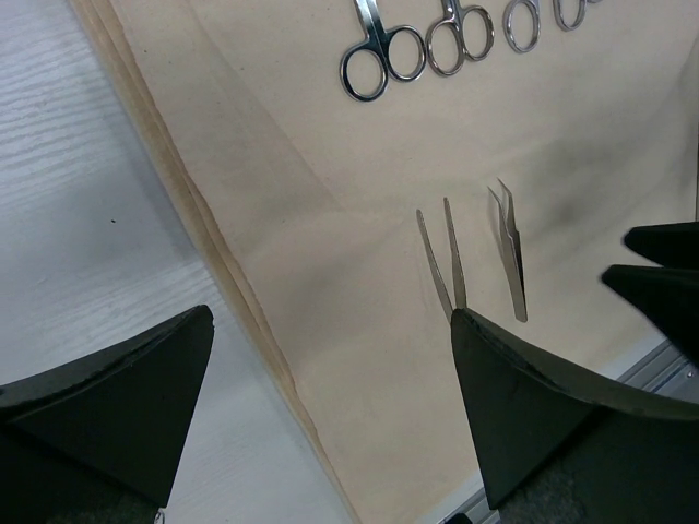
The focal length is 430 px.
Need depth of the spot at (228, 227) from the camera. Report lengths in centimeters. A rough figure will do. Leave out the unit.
21
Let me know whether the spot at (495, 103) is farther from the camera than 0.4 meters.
no
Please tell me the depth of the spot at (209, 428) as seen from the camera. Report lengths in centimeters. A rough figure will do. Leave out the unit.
24
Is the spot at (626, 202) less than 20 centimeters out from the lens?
no
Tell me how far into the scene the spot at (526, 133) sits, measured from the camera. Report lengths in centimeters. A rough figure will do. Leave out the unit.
28
